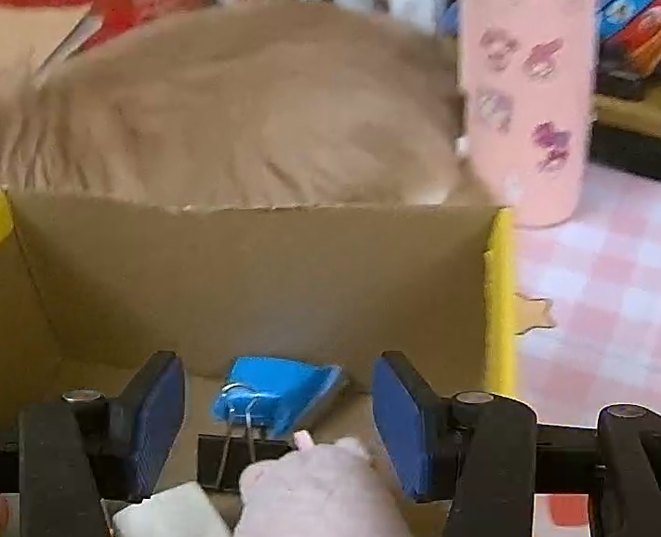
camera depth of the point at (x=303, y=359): 0.34 metres.
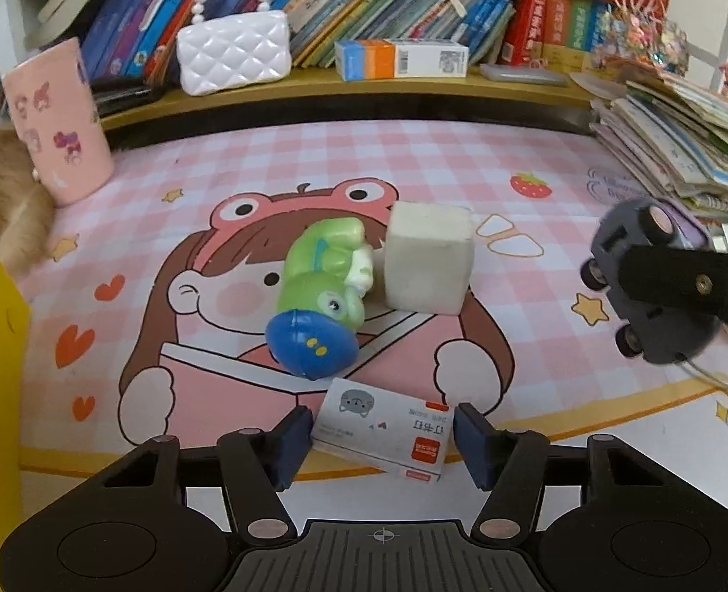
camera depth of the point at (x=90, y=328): 0.21 metres.
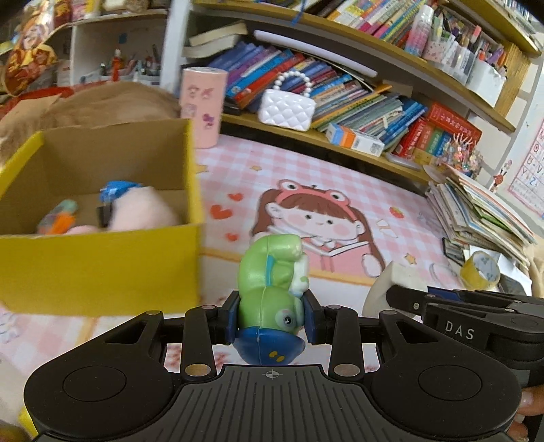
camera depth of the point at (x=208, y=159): 0.46 metres.
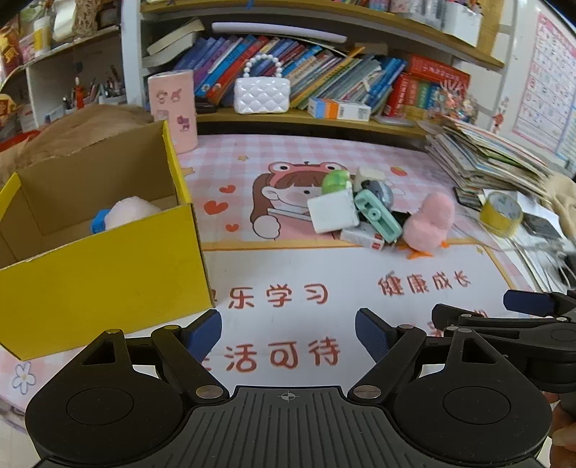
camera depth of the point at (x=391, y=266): 0.30 metres.
